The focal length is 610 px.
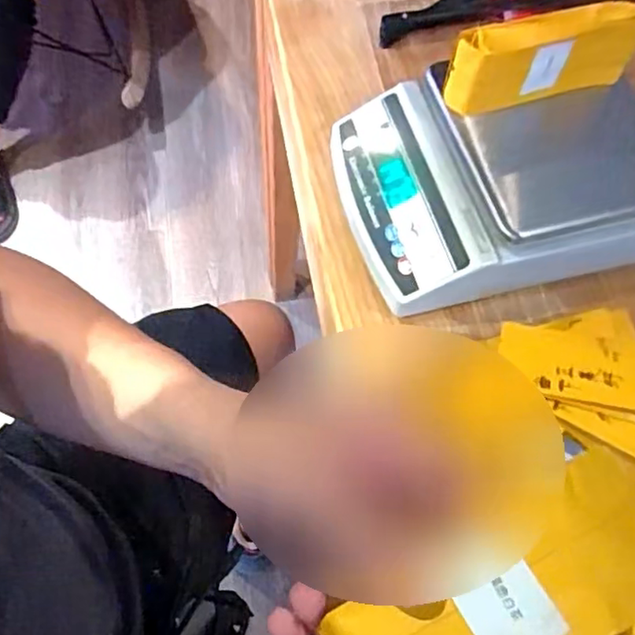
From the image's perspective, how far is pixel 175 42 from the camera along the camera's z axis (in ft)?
5.418

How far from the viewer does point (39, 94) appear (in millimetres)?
1492

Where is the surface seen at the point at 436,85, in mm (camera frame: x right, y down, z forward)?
(92, -180, 532)

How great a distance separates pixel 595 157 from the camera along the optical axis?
1.635 ft

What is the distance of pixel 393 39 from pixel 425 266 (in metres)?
0.305

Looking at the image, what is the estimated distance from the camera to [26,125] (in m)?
1.520

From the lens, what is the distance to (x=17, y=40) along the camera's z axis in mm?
1134

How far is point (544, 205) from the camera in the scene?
0.481 meters

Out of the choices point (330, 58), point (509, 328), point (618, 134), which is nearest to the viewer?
point (509, 328)

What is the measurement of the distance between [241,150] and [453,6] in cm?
94.3

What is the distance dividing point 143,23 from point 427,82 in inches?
51.94

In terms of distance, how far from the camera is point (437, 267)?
48.9cm

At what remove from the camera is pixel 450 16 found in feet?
2.179

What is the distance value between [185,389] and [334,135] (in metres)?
0.352

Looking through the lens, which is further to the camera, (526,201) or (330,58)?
(330,58)

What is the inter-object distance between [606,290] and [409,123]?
218 mm

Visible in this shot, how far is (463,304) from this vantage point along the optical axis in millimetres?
520

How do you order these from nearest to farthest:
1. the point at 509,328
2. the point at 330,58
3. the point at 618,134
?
1. the point at 509,328
2. the point at 618,134
3. the point at 330,58

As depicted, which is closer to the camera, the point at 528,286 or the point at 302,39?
the point at 528,286

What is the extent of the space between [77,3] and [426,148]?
3.794ft

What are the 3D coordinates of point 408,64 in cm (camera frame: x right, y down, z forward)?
(8.6, -24.4, 65.9)

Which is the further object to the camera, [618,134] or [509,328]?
[618,134]

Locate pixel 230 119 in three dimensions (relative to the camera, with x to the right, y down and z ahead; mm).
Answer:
(-224, -473, 1580)
